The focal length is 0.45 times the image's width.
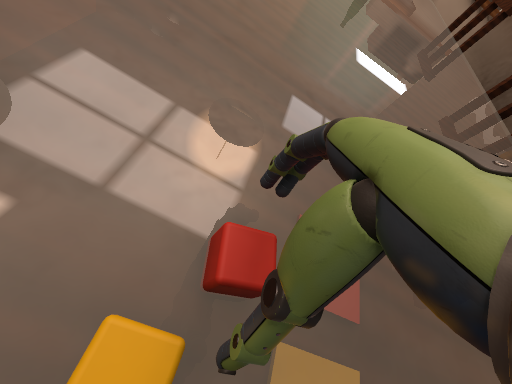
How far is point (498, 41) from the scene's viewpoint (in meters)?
1.755

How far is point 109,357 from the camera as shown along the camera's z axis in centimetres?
12.2

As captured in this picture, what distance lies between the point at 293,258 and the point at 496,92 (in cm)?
179.6

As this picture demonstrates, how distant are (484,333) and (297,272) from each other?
51mm

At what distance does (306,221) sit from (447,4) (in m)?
3.007

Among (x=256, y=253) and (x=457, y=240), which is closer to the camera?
(x=457, y=240)

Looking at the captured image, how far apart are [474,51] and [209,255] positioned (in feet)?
8.920

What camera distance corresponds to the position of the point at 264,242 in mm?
193

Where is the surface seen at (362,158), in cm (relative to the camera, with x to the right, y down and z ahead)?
(3.7, -1.2, 8.4)

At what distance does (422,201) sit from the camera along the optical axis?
0.058m

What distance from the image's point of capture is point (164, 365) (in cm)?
13.0

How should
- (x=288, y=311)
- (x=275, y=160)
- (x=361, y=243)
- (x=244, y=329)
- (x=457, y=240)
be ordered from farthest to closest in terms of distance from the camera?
1. (x=275, y=160)
2. (x=244, y=329)
3. (x=288, y=311)
4. (x=361, y=243)
5. (x=457, y=240)

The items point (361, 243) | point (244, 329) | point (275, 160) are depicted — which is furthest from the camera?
point (275, 160)

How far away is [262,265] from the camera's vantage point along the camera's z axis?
0.601ft

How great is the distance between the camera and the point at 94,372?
117 mm

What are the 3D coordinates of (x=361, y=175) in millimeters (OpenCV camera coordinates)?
(36, -6, 83)

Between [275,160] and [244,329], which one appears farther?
[275,160]

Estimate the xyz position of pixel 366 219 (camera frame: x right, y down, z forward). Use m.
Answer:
(0.034, 0.008, 0.074)

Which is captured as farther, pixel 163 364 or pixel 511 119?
pixel 511 119

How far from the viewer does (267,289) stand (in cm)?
10.9

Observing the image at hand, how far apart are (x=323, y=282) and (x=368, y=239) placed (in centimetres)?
2.3

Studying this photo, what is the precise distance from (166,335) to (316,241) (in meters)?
0.111

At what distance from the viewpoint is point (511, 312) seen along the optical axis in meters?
0.038
